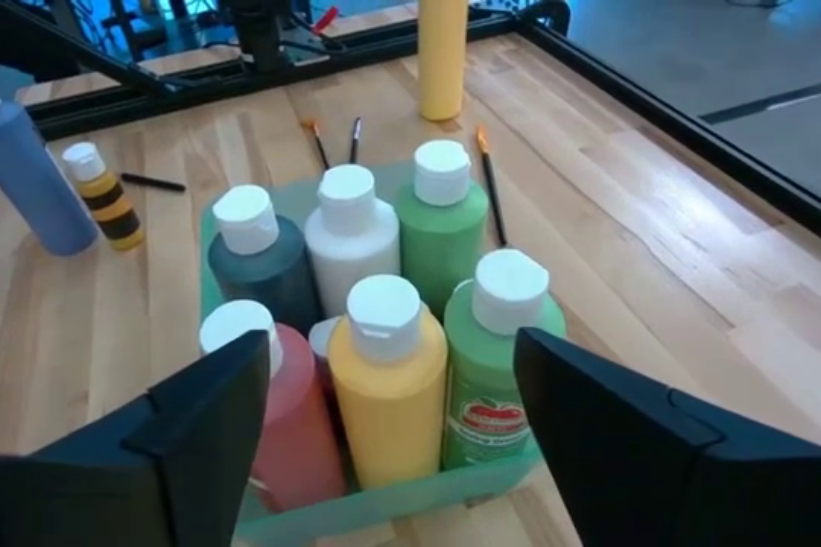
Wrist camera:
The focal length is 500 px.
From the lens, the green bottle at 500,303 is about 182 mm away.
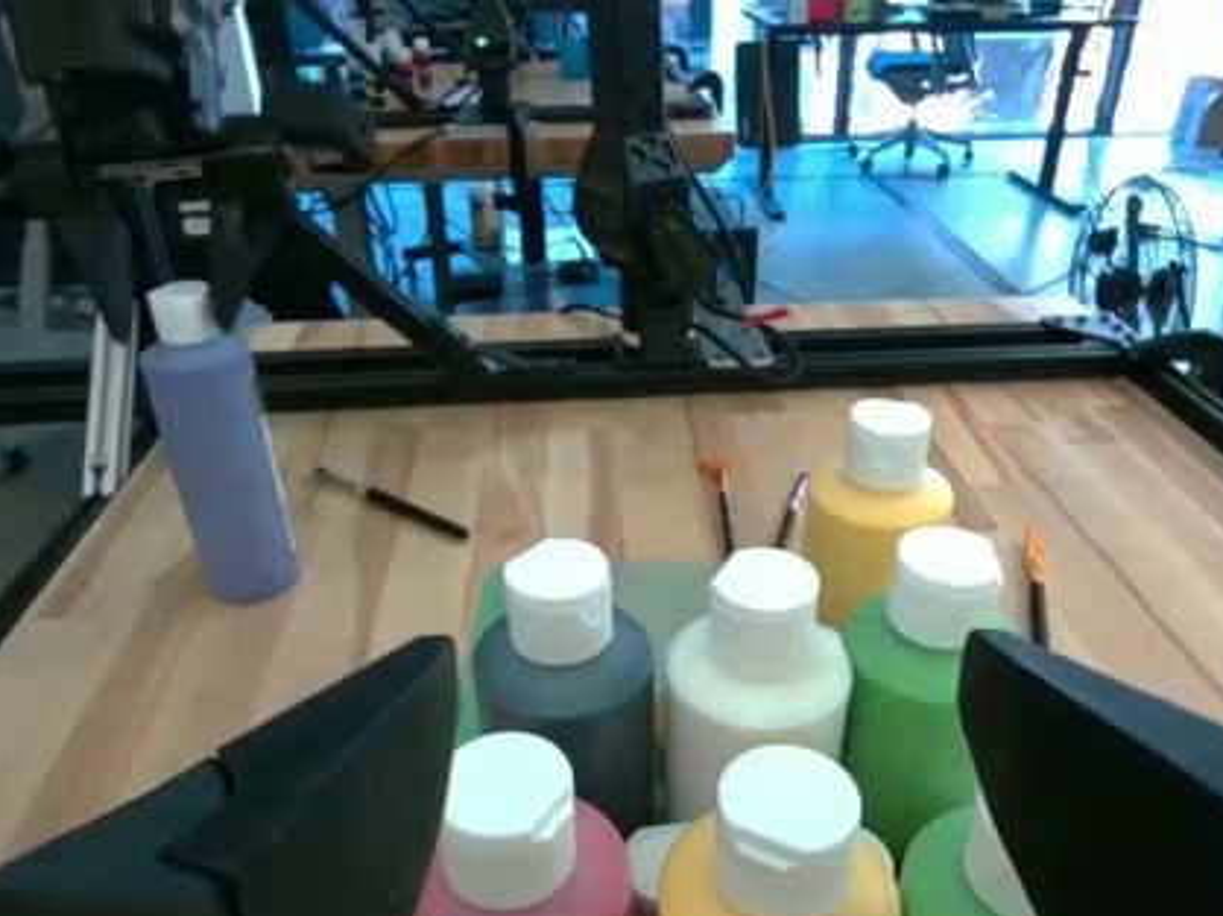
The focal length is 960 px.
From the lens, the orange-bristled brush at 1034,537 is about 542 mm away.
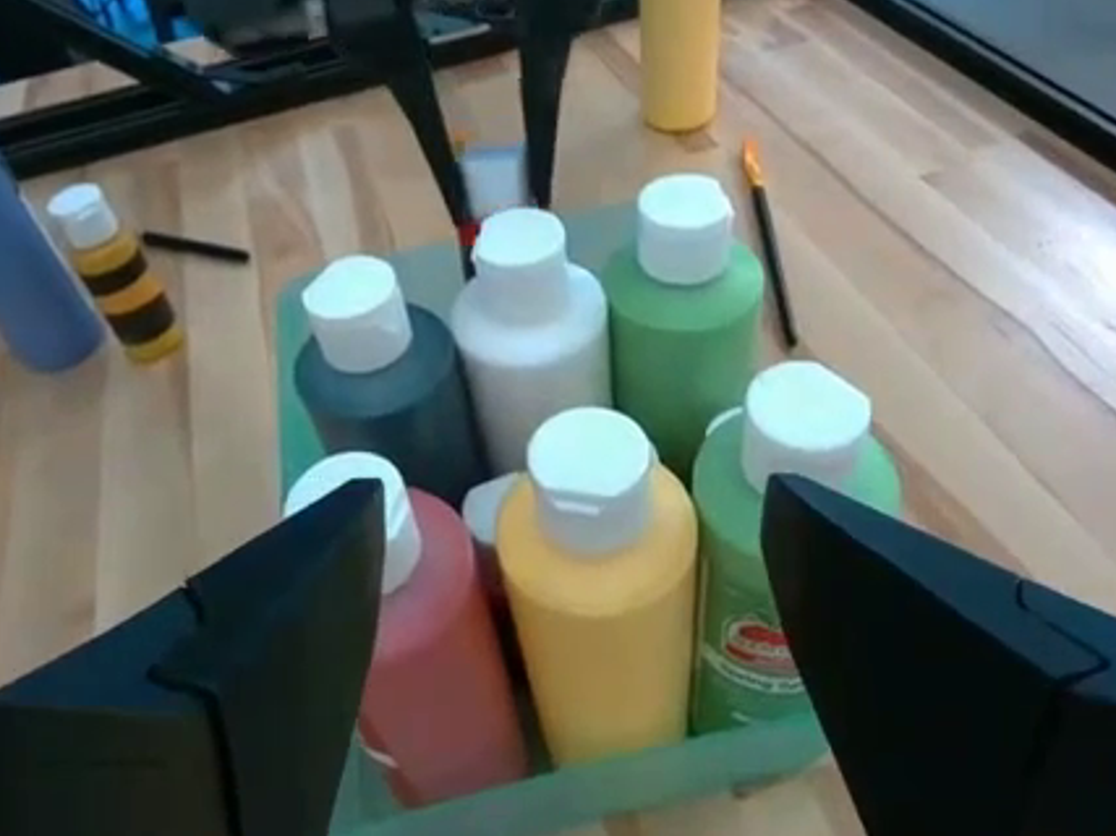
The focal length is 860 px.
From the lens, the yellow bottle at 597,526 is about 186 mm away.
